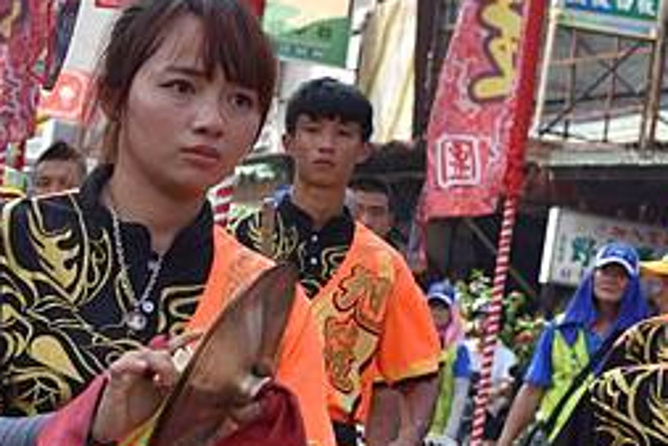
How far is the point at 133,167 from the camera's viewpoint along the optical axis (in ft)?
14.6

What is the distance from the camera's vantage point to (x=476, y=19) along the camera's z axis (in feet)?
45.3

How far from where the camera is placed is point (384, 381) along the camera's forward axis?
30.1 ft

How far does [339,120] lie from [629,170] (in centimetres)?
2035

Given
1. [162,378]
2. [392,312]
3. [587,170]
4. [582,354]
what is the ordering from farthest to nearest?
[587,170]
[582,354]
[392,312]
[162,378]

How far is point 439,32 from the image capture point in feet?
131

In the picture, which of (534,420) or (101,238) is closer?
(101,238)

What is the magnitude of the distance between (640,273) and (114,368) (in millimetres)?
10652

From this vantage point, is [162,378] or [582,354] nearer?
[162,378]

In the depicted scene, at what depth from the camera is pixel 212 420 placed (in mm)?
3981

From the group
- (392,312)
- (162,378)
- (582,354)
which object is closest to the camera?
(162,378)

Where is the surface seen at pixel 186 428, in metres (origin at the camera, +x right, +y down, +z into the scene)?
(-0.21, 0.29, 3.96)

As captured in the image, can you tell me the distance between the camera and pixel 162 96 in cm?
439

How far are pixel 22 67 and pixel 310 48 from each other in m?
26.0

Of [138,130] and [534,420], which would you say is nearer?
[138,130]

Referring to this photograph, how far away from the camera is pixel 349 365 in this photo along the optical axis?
903cm

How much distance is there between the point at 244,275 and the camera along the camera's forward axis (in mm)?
4439

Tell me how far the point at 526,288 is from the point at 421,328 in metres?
25.0

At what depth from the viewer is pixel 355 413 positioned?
904 cm

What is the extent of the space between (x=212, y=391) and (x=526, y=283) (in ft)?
102

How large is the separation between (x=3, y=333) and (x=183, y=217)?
0.35 metres

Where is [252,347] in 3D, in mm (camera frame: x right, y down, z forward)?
(-116, 176, 3987)

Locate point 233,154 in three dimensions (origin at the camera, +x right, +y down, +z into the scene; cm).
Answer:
(-16, -11, 444)
